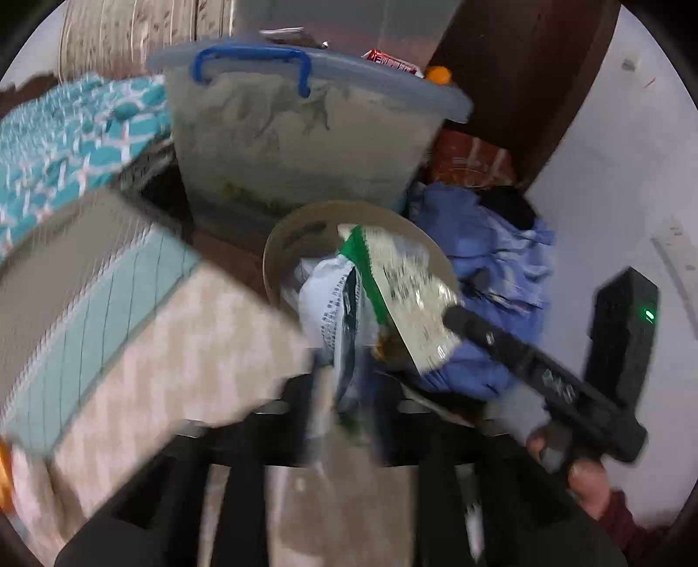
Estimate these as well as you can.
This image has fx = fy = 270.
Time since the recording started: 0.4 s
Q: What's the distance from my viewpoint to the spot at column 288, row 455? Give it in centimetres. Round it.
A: 7
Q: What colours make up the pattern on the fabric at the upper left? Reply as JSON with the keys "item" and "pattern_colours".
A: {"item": "fabric at the upper left", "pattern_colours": ["teal", "white"]}
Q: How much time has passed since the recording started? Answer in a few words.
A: 0.4 seconds
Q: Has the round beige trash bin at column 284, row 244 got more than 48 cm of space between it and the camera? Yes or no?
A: No
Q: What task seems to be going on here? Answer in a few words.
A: Putting wrappers in a bin
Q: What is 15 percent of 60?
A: 15 percent of 60 is 9.
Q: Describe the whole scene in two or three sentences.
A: A black gripper is in the foreground of a cluttered room, with a crumpled white and green wrapper between it and a round beige bin. Behind the bin is a large translucent plastic tub with a blue handle, and a pile of blue fabric lies to the right. On the left are bedding with a teal and white pattern and a pale patterned surface, and a hand holds a black device at the right.
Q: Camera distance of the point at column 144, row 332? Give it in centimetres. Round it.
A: 16
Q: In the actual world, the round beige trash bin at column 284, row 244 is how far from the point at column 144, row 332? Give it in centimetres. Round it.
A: 18
